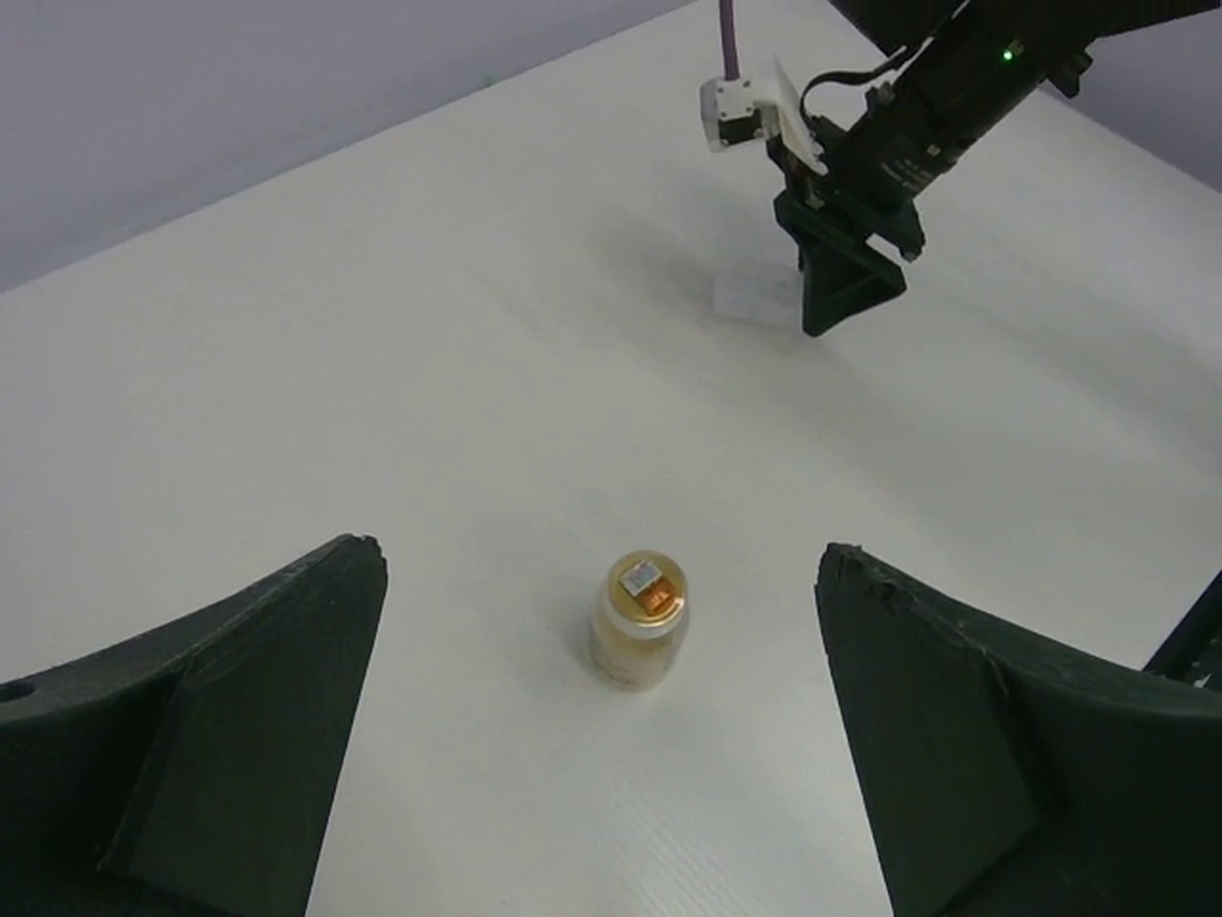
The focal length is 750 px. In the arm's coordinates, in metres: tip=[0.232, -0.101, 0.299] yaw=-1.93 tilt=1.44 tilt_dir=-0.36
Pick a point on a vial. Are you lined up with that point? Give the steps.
Vial: pixel (640, 621)
Going straight down, the gripper lands at: (578, 790)
Error right in the image ≈ 0.026 m
Error up in the image ≈ 0.058 m
Image right, in the arm's axes = (cos(yaw), sin(yaw)) = (cos(-1.93), sin(-1.93)) = (-0.352, -0.936)
Image up, in the arm's axes = (-sin(yaw), cos(yaw)) = (0.936, -0.352)
Move = error right * image right + error up * image up = 0.026 * (-0.352, -0.936) + 0.058 * (0.936, -0.352) = (0.045, -0.045) m
Target = tip + move = (0.232, -0.101) + (0.045, -0.045) = (0.277, -0.146) m
Length of the move = sqrt(0.045^2 + (-0.045)^2) = 0.064 m
Lined up (within 0.02 m)? 0.064 >= 0.02, so no
